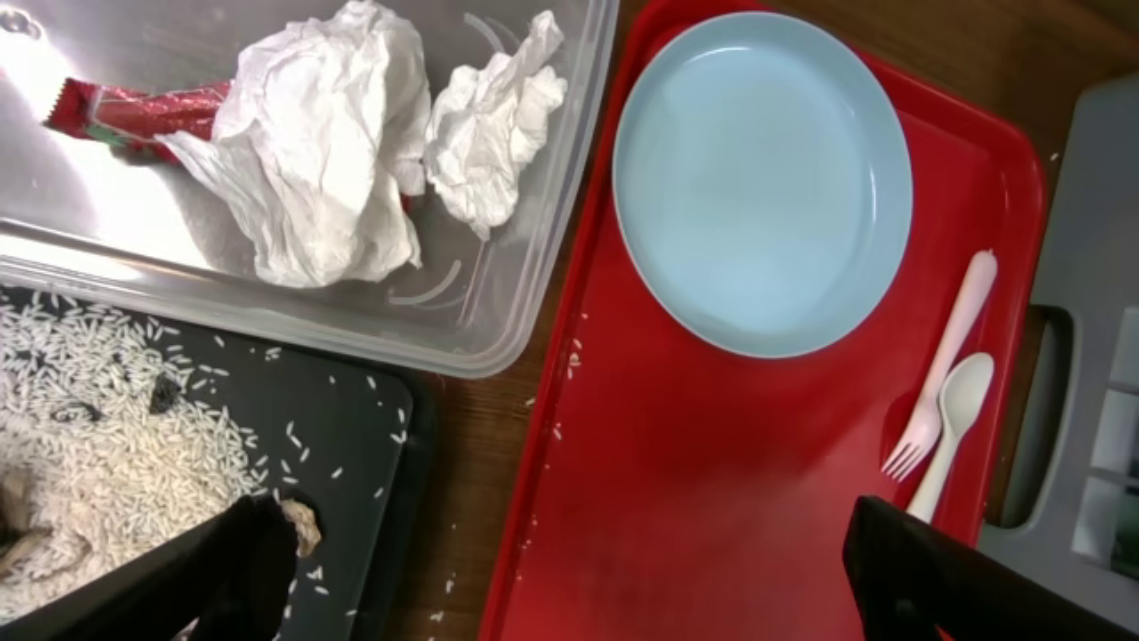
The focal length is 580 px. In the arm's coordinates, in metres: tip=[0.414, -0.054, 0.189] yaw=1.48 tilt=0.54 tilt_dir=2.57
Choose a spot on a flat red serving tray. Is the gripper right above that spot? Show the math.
Flat red serving tray: pixel (714, 499)
Where the gripper would land: (460, 396)
Offset right in the image: about 0.141 m
Offset up in the image: about -0.061 m
Image right, in the arm's axes = (cos(yaw), sin(yaw)) = (cos(1.48), sin(1.48)) = (0.091, 0.996)
Image up, in the arm's axes = (-sin(yaw), cos(yaw)) = (-0.996, 0.091)
Move = offset right * image right + offset up * image up = 0.141 * (0.091, 0.996) + (-0.061) * (-0.996, 0.091) = (0.074, 0.135) m
New position = tip + move = (0.414, -0.054) + (0.074, 0.135) = (0.488, 0.081) m
Distance to move = sqrt(0.074^2 + 0.135^2) = 0.154 m
Lined up (within 0.02 m)? 0.154 >= 0.02, so no
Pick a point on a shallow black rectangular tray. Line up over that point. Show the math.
Shallow black rectangular tray: pixel (363, 465)
Where the gripper would land: (460, 396)
Offset right in the image: about -0.045 m
Offset up in the image: about -0.032 m
Image right, in the arm's axes = (cos(yaw), sin(yaw)) = (cos(1.48), sin(1.48)) = (0.091, 0.996)
Image up, in the arm's axes = (-sin(yaw), cos(yaw)) = (-0.996, 0.091)
Move = offset right * image right + offset up * image up = -0.045 * (0.091, 0.996) + (-0.032) * (-0.996, 0.091) = (0.028, -0.048) m
New position = tip + move = (0.414, -0.054) + (0.028, -0.048) = (0.442, -0.102) m
Distance to move = sqrt(0.028^2 + (-0.048)^2) = 0.056 m
Lined up to begin with (within 0.02 m)? 0.056 >= 0.02, so no
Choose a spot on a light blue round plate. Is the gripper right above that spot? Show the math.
Light blue round plate: pixel (762, 178)
Where the gripper would land: (460, 396)
Offset right in the image: about 0.167 m
Offset up in the image: about 0.120 m
Image right, in the arm's axes = (cos(yaw), sin(yaw)) = (cos(1.48), sin(1.48)) = (0.091, 0.996)
Image up, in the arm's axes = (-sin(yaw), cos(yaw)) = (-0.996, 0.091)
Move = offset right * image right + offset up * image up = 0.167 * (0.091, 0.996) + 0.120 * (-0.996, 0.091) = (-0.104, 0.177) m
New position = tip + move = (0.414, -0.054) + (-0.104, 0.177) = (0.310, 0.123) m
Distance to move = sqrt((-0.104)^2 + 0.177^2) = 0.205 m
Lined up (within 0.02 m)? 0.205 >= 0.02, so no
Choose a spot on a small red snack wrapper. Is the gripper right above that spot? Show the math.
Small red snack wrapper: pixel (123, 116)
Where the gripper would land: (460, 396)
Offset right in the image: about -0.136 m
Offset up in the image: about 0.115 m
Image right, in the arm's axes = (cos(yaw), sin(yaw)) = (cos(1.48), sin(1.48)) = (0.091, 0.996)
Image up, in the arm's axes = (-sin(yaw), cos(yaw)) = (-0.996, 0.091)
Move = offset right * image right + offset up * image up = -0.136 * (0.091, 0.996) + 0.115 * (-0.996, 0.091) = (-0.127, -0.125) m
New position = tip + move = (0.414, -0.054) + (-0.127, -0.125) = (0.287, -0.179) m
Distance to move = sqrt((-0.127)^2 + (-0.125)^2) = 0.178 m
Lined up (within 0.02 m)? 0.178 >= 0.02, so no
